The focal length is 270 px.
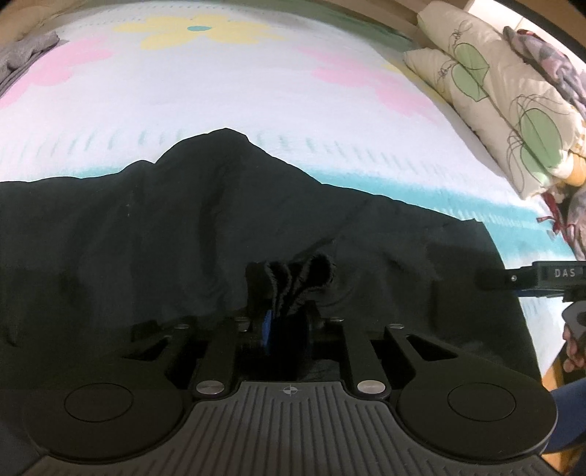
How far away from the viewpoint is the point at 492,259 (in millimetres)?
248

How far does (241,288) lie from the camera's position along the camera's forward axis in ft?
0.50

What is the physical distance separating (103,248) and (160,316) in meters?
0.06

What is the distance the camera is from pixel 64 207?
134 millimetres

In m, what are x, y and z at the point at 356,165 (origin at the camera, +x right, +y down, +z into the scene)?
(0.073, -0.088, 0.280)

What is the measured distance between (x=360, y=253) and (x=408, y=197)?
13.2 cm

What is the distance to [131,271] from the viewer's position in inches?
5.44

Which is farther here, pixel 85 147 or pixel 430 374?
pixel 85 147

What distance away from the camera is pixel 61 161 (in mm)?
174

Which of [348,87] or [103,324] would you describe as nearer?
[103,324]

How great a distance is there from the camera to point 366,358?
0.07 meters

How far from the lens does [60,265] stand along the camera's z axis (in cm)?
12.0

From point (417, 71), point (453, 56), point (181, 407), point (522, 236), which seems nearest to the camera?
point (181, 407)

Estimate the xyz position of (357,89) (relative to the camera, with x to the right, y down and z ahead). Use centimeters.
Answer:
(11.5, -26.7, 39.9)

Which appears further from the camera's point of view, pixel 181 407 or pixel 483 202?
pixel 483 202

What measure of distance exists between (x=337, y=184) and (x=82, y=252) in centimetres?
22.0

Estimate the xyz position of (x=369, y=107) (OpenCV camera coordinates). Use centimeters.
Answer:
(12.5, -21.8, 37.4)

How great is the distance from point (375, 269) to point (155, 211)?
0.512ft

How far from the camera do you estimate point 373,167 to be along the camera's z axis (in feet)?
0.94

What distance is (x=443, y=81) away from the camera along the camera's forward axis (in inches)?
20.76

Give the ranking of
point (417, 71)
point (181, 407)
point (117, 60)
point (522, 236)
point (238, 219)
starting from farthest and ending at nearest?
point (417, 71) > point (522, 236) > point (117, 60) > point (238, 219) > point (181, 407)

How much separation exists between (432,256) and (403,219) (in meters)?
0.04

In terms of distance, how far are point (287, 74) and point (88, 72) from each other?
30.2 centimetres
